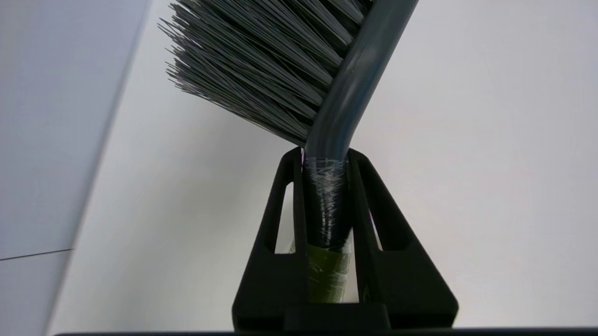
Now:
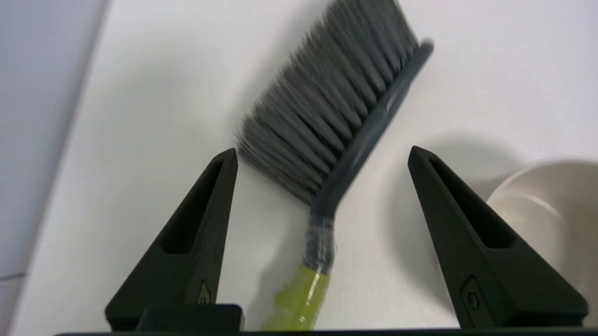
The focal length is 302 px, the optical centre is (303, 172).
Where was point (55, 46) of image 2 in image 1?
[94, 118]
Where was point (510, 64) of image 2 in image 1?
[389, 133]
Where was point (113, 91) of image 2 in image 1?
[128, 140]
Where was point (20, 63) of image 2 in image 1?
[75, 133]
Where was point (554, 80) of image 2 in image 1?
[420, 148]
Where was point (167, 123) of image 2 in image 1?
[157, 164]
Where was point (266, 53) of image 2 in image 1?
[220, 119]
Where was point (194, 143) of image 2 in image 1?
[171, 178]
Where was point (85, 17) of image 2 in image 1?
[113, 94]
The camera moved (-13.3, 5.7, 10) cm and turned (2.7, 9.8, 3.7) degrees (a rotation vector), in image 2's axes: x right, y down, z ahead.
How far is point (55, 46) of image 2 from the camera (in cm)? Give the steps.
Same point in image 1: (94, 118)
Lens distortion: small
With the camera's turn undone = (94, 118) rotated by (-2.7, -9.8, -3.7) degrees = (5, 143)
Disparity in y = 143 - 46 = 97 px
Pixels from centre = 143 - 172 = -29 px
Depth = (focal length * move down - pixels from centre * move ahead) / disparity = (302 * 5.7 - (-29) * 10) / 97 = (1721.4 - (-290)) / 97 = 2011.4 / 97 = 20.7 cm
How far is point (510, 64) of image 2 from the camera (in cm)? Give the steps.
Same point in image 1: (389, 133)
Lens distortion: small
With the camera's turn undone = (389, 133) rotated by (-2.7, -9.8, -3.7) degrees = (333, 145)
Disparity in x = 333 - 510 = -177 px
Pixels from centre = 333 - 303 = 30 px
Depth = (focal length * move right - pixels from centre * move ahead) / disparity = (302 * (-13.3) - 30 * 10) / (-177) = (-4016.6 - 300) / (-177) = -4316.6 / (-177) = 24.4 cm
